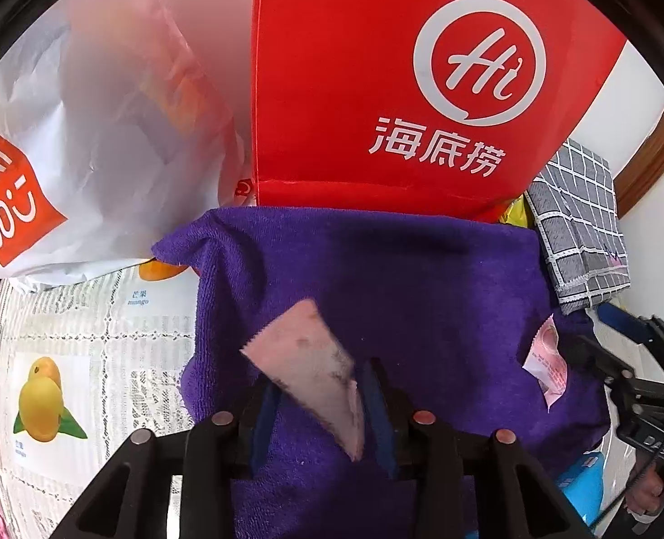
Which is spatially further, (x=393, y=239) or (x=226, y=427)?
(x=393, y=239)

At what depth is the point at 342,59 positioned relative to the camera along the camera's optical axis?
0.10 m

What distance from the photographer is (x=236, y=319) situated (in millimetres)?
150

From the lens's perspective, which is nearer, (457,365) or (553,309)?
(457,365)

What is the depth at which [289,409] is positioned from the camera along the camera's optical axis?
0.464ft

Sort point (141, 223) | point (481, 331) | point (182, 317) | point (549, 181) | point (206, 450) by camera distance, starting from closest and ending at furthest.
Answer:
1. point (206, 450)
2. point (141, 223)
3. point (182, 317)
4. point (481, 331)
5. point (549, 181)

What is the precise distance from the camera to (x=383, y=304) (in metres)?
0.19

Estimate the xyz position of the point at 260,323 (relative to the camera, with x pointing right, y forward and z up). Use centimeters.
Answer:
(-4.4, 16.4, -3.2)

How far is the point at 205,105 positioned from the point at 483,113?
0.16 meters

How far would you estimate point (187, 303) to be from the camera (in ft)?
0.54

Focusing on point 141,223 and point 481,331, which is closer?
point 141,223

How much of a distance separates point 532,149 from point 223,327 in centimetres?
23.9

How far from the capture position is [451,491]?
0.139ft

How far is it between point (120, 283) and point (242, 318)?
10.5 cm

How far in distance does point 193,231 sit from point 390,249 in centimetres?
13.5

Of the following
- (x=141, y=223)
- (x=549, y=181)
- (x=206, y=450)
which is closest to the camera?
(x=206, y=450)

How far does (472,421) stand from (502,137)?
19.3 centimetres

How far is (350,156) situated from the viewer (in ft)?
0.52

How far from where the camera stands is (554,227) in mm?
202

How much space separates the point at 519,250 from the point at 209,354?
0.27m

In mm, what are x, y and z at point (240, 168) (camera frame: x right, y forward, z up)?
(-71, 201, 81)

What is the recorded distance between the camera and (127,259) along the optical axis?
0.16 m

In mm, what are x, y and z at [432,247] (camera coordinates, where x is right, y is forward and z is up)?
(79, 208, 18)
